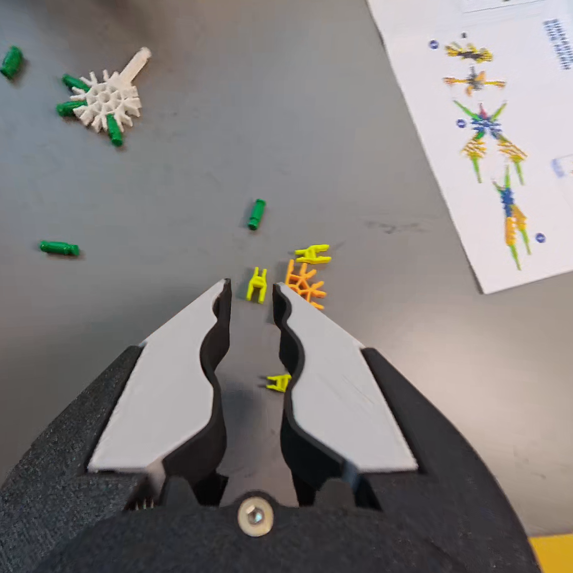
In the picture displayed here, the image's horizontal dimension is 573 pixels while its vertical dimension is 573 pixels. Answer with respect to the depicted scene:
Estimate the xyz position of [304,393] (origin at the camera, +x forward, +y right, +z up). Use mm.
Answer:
(78, 4, -28)

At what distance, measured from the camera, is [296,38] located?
0.748ft

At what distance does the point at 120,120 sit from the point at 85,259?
8.7 centimetres

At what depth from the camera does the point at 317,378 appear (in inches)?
3.29

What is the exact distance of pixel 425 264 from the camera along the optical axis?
0.659ft

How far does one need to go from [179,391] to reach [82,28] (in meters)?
0.24

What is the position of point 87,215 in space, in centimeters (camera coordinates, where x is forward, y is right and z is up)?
(16.8, -11.3, 3.8)

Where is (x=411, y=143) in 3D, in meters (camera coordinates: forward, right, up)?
(0.223, 0.079, 0.090)

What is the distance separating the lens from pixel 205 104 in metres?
0.20

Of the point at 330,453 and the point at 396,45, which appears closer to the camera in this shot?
the point at 330,453

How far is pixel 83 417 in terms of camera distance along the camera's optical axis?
6.5 cm

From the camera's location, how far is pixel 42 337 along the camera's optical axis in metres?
0.15

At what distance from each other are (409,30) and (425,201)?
12.9cm

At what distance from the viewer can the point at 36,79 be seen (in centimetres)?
18.4

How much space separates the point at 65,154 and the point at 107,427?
17.8cm

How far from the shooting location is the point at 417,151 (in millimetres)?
222

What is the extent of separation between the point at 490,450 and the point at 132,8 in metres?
0.35

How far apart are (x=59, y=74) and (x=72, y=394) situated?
0.620 ft

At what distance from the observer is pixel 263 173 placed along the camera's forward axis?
19.7 cm
